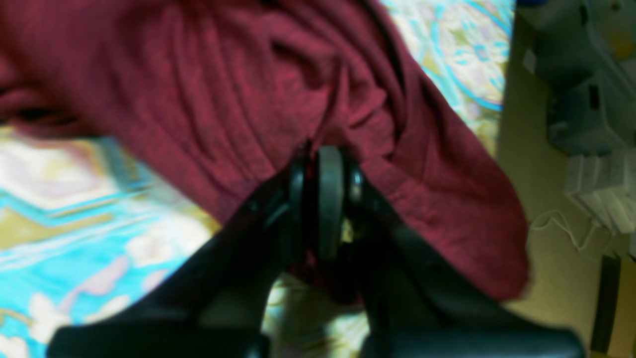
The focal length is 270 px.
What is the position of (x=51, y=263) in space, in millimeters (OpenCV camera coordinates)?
(-89, 27, 87)

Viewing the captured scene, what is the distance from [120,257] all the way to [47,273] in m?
0.02

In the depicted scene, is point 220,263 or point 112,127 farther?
point 112,127

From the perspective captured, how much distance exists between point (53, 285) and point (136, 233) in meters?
0.03

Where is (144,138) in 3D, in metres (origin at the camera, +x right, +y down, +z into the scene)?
(-0.063, -0.015, 0.094)

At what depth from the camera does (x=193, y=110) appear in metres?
0.10

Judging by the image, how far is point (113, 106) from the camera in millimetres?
91

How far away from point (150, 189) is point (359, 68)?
0.341 feet

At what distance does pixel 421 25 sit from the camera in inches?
7.46

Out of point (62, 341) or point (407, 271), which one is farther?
point (407, 271)

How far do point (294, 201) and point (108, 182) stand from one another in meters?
0.07

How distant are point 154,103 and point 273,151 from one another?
0.05m

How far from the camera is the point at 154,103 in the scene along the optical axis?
0.319 ft

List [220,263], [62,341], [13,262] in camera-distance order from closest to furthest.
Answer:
[62,341], [220,263], [13,262]

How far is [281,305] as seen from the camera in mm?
110

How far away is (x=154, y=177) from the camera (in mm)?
100

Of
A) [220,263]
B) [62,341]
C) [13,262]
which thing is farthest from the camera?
[13,262]

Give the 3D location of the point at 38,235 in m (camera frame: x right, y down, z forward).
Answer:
(-0.094, 0.018, 0.087)

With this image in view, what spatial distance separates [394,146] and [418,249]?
76 millimetres

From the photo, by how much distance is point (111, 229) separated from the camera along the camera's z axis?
0.315ft

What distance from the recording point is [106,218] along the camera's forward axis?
0.314 ft

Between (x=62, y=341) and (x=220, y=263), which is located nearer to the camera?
(x=62, y=341)

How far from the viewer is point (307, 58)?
12.2 cm
